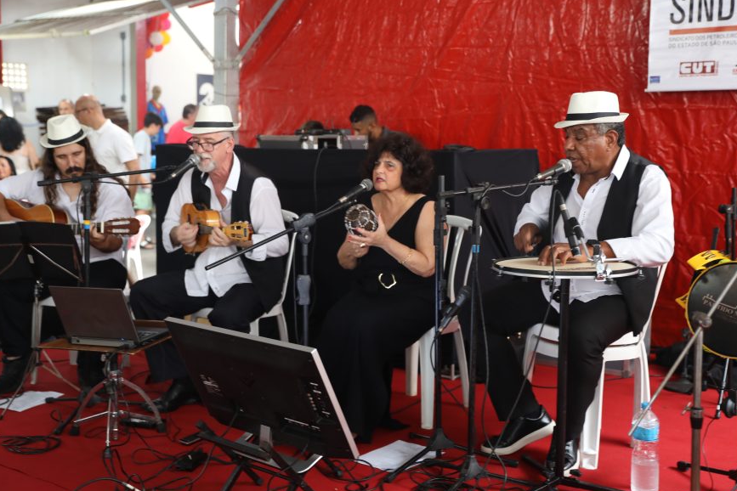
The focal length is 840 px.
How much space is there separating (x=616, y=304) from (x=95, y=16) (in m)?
8.98

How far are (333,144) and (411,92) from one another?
978mm

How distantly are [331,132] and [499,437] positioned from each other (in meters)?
2.79

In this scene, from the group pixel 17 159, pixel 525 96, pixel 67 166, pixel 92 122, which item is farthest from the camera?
pixel 17 159

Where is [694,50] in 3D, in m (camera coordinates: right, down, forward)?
(1.85, -1.11, 4.80)

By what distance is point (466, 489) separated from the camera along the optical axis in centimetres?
314

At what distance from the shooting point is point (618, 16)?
5.15 meters

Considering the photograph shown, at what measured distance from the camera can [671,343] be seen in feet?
16.7

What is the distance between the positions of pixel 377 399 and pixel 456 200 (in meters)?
1.22

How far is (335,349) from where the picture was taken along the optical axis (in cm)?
373

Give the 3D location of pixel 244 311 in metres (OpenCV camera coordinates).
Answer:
(-0.59, 0.31, 3.99)

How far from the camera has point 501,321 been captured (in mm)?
3480

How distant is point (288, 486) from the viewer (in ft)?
10.0

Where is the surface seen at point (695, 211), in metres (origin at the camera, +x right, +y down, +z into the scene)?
(1.93, -0.20, 4.96)

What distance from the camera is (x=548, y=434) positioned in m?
3.46

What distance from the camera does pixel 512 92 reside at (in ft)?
18.5

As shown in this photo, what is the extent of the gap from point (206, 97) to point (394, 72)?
30.1ft

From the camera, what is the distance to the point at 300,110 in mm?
6960

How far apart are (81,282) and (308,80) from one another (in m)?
3.19

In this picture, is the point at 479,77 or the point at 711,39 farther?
the point at 479,77

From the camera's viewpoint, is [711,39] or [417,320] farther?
[711,39]

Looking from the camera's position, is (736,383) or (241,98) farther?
(241,98)

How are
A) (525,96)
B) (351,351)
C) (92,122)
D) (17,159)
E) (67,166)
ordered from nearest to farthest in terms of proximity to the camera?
(351,351)
(67,166)
(525,96)
(92,122)
(17,159)
